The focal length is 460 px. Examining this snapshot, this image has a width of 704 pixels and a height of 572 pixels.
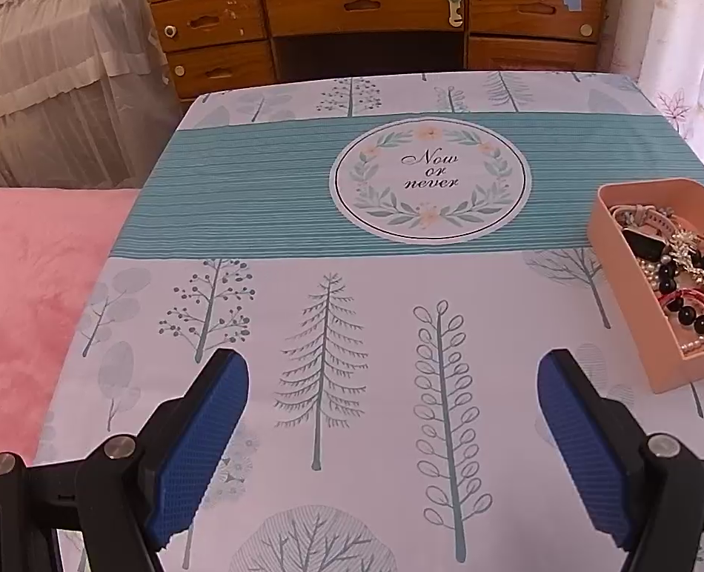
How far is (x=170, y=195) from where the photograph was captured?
1.591 feet

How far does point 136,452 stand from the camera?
7.9 centimetres

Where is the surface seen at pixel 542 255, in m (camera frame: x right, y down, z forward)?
(0.163, -0.024, 0.367)

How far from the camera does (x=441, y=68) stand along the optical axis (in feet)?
3.426

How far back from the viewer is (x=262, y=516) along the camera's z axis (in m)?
0.266

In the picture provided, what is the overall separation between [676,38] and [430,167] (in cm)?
58.2

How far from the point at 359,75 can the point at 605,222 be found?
0.945 m

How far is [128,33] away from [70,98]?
0.926 ft

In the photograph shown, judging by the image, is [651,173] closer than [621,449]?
No

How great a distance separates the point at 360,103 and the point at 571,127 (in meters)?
0.273

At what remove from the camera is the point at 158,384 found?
0.335 m

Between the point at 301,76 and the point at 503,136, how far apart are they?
2.749ft

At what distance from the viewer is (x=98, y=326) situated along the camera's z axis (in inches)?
14.85

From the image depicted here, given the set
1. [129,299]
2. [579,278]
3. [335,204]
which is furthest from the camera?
[335,204]

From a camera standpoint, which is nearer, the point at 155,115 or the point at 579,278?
the point at 579,278

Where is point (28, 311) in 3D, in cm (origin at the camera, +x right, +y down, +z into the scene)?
(-50.2, 5.8, 57.6)

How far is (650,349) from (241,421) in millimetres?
296

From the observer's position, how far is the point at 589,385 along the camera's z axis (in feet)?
0.314

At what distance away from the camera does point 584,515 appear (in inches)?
9.16

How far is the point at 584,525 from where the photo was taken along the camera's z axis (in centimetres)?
22.8

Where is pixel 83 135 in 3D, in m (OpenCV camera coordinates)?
(-0.896, -0.456, 1.247)

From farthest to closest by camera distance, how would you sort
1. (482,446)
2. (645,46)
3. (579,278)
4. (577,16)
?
1. (577,16)
2. (645,46)
3. (579,278)
4. (482,446)

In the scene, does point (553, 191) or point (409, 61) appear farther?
point (409, 61)
